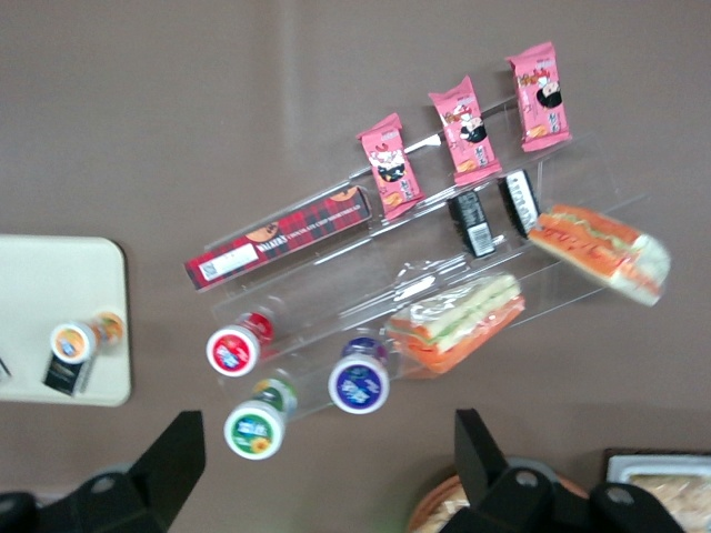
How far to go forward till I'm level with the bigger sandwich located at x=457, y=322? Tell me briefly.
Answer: The bigger sandwich located at x=457, y=322 is 0.229 metres ahead.
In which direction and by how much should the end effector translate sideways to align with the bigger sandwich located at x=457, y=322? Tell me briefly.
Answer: Estimate: 0.096 metres to the right.
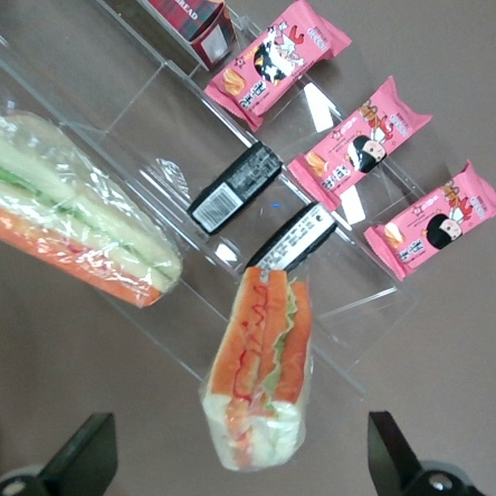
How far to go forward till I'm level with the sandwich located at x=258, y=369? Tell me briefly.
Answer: The sandwich located at x=258, y=369 is 0.065 metres ahead.
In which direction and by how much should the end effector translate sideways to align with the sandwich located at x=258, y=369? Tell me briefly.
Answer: Estimate: 0.002 metres to the right.
